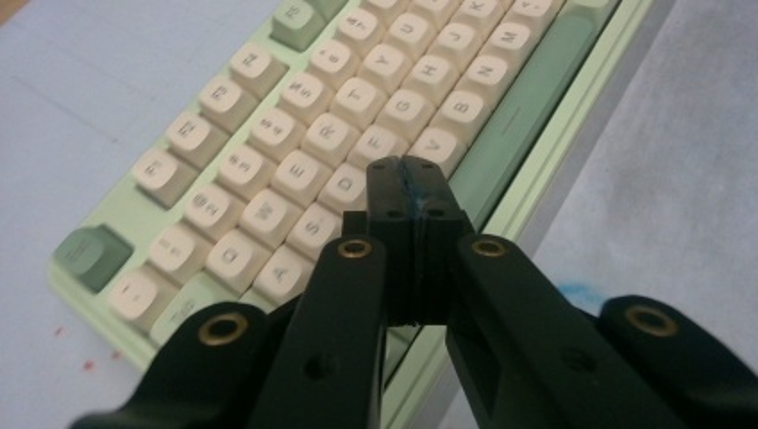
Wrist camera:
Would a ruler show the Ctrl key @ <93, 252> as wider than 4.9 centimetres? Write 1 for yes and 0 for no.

0

